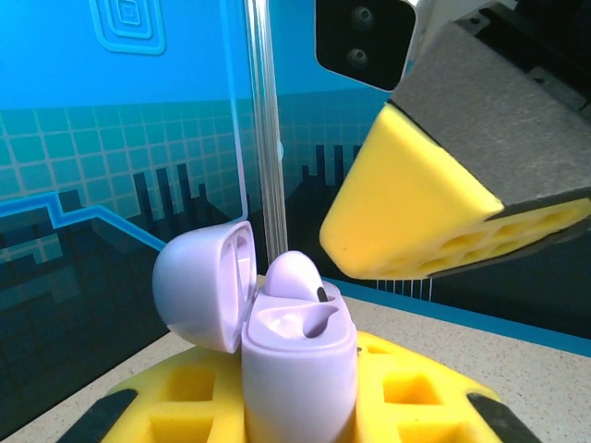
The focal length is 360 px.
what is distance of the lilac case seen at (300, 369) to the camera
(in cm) Approx. 5.3 cm.
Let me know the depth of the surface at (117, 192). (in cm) Approx. 55.5 cm.
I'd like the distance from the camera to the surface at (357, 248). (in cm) Approx. 8.7 cm.
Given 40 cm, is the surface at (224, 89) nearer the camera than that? No.
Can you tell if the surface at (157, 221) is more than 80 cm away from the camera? No.
